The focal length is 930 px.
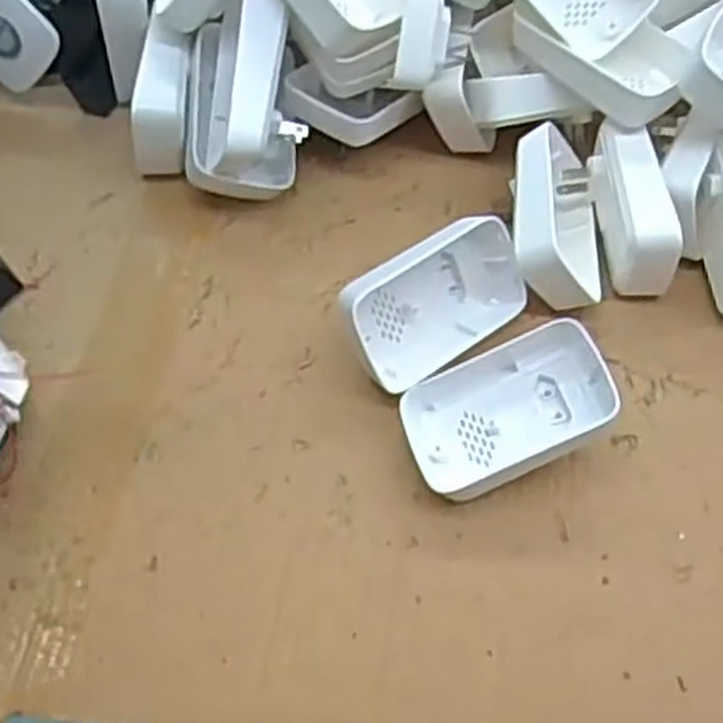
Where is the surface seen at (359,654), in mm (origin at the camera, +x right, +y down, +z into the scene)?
(-1, 129, 413)

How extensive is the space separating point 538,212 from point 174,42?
22.7 centimetres

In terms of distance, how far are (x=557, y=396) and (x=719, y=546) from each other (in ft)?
0.34

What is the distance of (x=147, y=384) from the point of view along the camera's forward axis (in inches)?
19.05

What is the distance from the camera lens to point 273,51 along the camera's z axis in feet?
1.58

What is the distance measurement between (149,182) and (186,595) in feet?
0.81

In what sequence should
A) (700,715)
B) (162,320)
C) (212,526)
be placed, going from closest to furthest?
(700,715) → (212,526) → (162,320)

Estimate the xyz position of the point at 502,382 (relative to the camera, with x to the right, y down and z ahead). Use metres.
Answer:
(0.069, 0.010, 0.453)

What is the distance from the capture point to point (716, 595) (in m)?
0.42

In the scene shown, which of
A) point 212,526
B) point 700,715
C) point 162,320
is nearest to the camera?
point 700,715

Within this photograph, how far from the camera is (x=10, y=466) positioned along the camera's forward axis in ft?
1.51

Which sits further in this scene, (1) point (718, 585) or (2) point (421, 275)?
(2) point (421, 275)

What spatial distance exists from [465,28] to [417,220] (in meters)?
0.11

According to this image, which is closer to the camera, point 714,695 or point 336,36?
point 714,695

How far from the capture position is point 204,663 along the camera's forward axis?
412mm

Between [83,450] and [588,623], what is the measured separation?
25.3 centimetres

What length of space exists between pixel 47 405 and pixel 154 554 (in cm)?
10.1

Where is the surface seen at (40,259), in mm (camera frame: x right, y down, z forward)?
(-175, -56, 523)

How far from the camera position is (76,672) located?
0.41 m

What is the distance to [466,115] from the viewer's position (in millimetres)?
515

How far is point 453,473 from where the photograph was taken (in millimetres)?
436

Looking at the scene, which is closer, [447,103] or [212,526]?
[212,526]

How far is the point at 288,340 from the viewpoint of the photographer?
0.49 meters
